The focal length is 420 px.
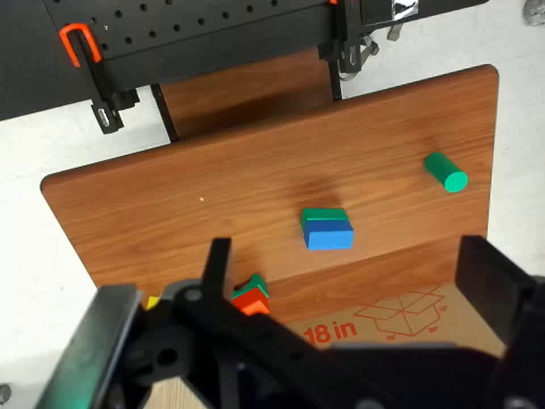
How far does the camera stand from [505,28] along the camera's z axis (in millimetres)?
1128

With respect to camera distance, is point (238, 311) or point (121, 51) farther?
point (121, 51)

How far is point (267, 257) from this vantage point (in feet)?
2.027

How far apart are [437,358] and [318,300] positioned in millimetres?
599

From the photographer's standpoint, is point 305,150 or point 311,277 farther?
point 311,277

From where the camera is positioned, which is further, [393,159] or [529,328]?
[393,159]

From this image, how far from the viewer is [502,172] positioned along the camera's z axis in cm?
135.4

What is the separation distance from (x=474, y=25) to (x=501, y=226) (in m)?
0.707

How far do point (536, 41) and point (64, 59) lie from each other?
4.018 ft

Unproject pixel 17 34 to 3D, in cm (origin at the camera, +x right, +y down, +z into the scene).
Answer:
(-26.2, -17.6, 43.5)

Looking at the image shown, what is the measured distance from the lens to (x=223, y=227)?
586mm

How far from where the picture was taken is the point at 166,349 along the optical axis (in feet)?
0.370

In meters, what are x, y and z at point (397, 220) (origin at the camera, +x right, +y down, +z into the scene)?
(0.185, 0.023, 0.614)

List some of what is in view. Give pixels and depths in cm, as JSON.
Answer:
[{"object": "orange block", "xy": [252, 299], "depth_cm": 61.6}]

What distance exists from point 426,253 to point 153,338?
0.611 m

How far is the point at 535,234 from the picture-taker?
1.494 meters

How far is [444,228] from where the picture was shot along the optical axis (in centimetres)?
63.2

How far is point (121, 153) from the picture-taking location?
50.67 inches
